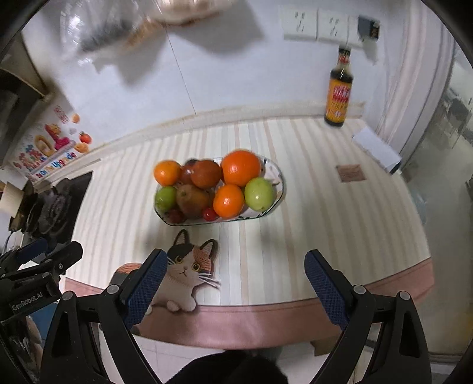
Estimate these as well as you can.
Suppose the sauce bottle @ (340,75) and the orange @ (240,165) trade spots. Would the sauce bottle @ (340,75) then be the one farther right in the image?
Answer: No
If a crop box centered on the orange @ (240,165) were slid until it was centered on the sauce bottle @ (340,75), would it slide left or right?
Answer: Right
